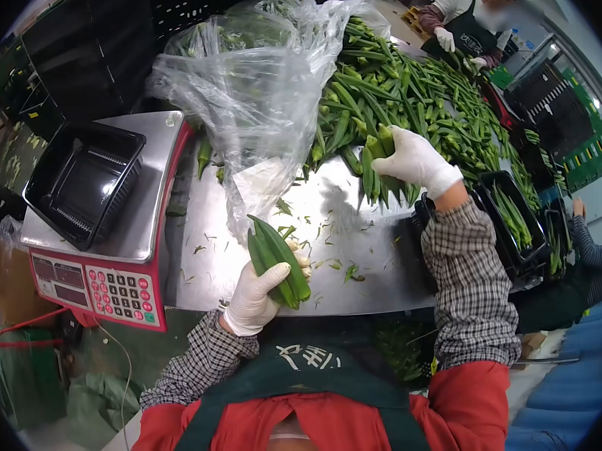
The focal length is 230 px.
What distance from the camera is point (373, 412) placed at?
0.520 feet

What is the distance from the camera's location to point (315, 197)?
0.397m

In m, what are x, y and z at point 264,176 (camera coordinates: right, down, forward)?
(-0.057, -0.076, 0.350)

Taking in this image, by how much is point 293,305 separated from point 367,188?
0.246 meters

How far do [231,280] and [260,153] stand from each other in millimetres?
200

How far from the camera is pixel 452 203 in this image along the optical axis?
227 millimetres

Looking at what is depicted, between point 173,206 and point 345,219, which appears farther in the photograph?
point 345,219

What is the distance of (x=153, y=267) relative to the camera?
9.11 inches

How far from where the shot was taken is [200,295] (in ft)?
1.006

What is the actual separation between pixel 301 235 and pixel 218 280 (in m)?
0.146

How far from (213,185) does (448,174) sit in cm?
34.8

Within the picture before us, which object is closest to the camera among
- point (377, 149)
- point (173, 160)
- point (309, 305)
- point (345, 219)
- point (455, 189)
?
point (455, 189)

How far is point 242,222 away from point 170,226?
5.10 inches

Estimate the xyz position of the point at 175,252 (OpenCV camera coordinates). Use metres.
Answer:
(-0.195, 0.042, 0.320)

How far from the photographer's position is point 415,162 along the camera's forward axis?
0.248m

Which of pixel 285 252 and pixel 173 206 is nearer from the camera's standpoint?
pixel 285 252

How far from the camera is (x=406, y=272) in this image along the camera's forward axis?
0.402m

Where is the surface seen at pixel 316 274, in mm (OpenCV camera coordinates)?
(25, 77, 355)

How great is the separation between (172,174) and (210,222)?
0.331ft

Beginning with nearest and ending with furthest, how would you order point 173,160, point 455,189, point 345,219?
point 455,189, point 173,160, point 345,219

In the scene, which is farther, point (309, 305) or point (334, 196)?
point (334, 196)

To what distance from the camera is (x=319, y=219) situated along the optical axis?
1.253ft

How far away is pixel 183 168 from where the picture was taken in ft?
1.145
